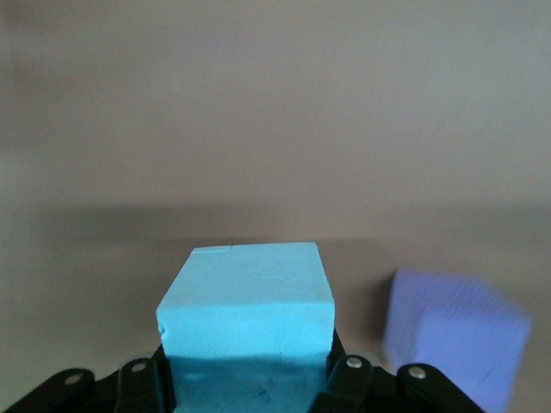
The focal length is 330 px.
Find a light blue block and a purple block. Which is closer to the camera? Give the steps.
Light blue block: pixel (245, 314), depth ~ 11.5 cm
Purple block: pixel (452, 323), depth ~ 18.6 cm
Compare the depths: 11.5 < 18.6
Closer to the camera: light blue block
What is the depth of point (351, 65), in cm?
21.9
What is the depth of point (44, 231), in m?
0.267
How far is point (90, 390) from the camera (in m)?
0.104
